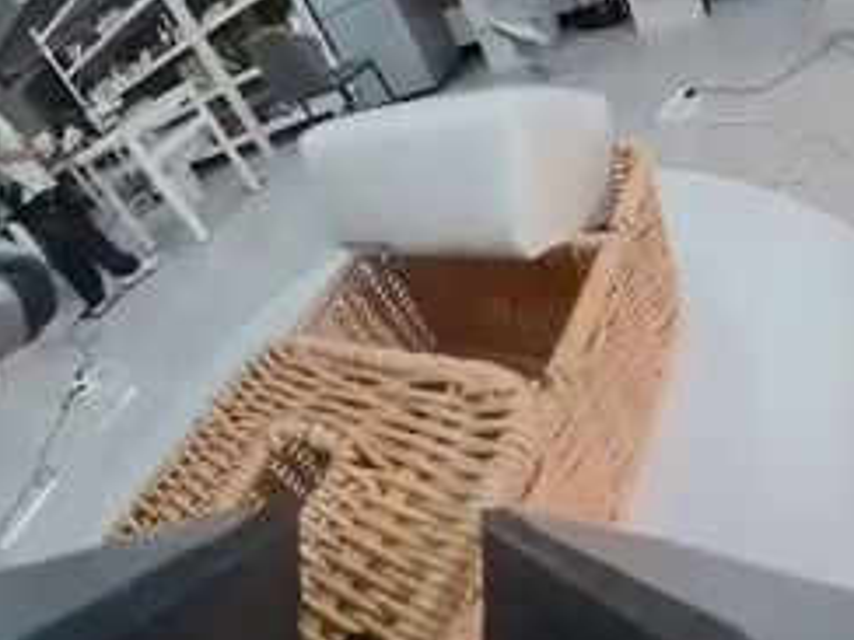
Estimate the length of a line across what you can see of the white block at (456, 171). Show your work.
Physical size: about 5.2 cm
Edge pixels: (456, 96), (456, 253)
Apparent size = 253 - 96 = 157 px
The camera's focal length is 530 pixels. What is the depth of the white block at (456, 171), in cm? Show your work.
Distance from the camera = focal length * physical size / apparent size = 530 * 5.2 / 157 = 17.6 cm
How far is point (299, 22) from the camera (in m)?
3.338
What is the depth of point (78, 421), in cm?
203.4
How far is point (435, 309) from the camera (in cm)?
27.2
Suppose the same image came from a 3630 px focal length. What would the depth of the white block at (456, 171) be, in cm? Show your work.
Distance from the camera = focal length * physical size / apparent size = 3630 * 5.2 / 157 = 120.2 cm
